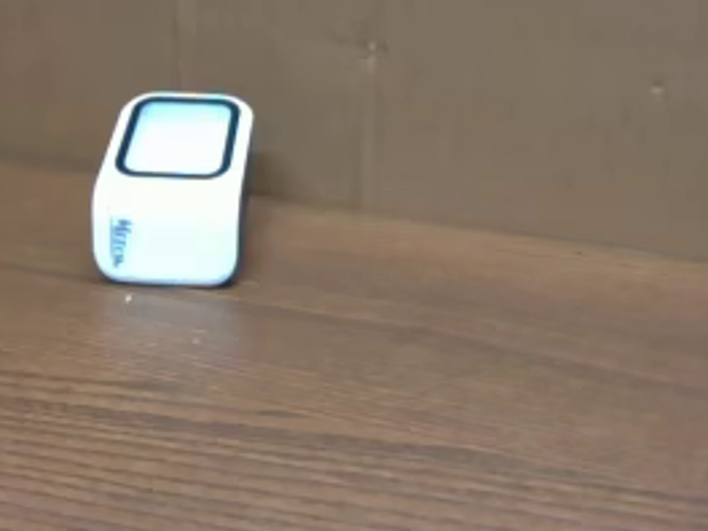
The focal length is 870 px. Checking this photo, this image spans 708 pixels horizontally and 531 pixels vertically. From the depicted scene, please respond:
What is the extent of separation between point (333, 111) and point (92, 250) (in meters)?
0.20

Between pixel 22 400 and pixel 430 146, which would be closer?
pixel 22 400

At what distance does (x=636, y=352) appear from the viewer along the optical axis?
500 mm

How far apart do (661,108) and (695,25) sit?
0.06 m

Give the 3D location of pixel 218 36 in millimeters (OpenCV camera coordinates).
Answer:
(-100, -169, 631)

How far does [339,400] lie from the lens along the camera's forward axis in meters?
0.44

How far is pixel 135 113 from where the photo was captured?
565 millimetres

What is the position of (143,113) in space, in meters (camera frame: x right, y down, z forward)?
(-0.139, -0.100, 0.564)

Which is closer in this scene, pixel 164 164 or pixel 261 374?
pixel 261 374

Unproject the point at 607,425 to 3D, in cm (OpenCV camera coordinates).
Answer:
(12.4, 7.8, 43.5)

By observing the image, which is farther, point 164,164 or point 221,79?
point 221,79

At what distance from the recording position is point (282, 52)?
62.3 cm

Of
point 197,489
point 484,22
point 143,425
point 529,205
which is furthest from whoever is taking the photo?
point 529,205

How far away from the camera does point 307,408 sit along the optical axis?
1.422 feet

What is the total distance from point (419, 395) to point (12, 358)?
0.22 meters

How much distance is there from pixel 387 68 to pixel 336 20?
0.160 ft

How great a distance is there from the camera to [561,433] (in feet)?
1.40

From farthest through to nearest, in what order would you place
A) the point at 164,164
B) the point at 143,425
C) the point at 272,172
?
the point at 272,172
the point at 164,164
the point at 143,425

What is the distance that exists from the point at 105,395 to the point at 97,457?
0.05 meters

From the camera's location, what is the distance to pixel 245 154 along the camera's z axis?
545 millimetres

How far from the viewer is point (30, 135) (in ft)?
2.34

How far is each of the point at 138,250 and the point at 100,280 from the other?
0.04m

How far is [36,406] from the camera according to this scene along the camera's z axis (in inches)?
16.55
